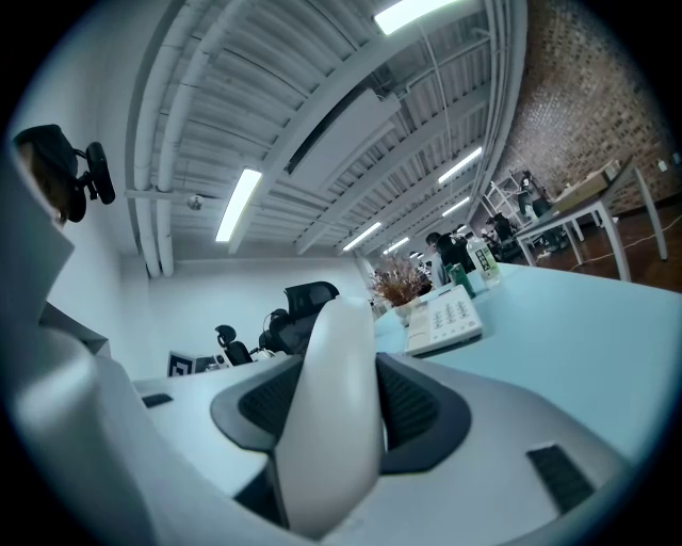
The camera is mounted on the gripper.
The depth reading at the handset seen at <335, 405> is 0.07 m.
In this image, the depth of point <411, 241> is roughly 4.81 m.
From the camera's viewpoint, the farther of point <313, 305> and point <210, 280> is point <210, 280>.
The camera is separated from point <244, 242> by 2.94 m.
